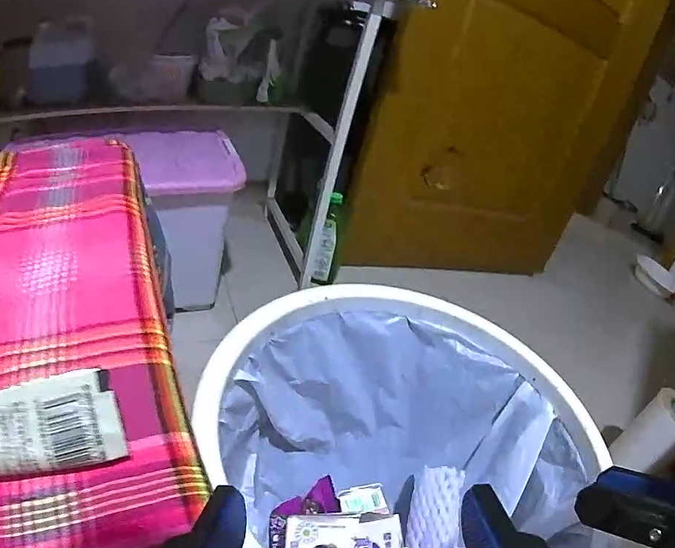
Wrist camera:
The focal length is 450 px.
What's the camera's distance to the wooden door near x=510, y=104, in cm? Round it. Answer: 111 cm.
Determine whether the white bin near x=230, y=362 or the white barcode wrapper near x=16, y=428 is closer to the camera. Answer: The white barcode wrapper.
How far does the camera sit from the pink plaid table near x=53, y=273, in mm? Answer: 211 mm.
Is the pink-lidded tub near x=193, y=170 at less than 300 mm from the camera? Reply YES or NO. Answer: NO.
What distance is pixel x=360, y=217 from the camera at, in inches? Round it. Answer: 46 in.
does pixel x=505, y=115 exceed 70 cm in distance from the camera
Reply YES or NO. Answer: YES.
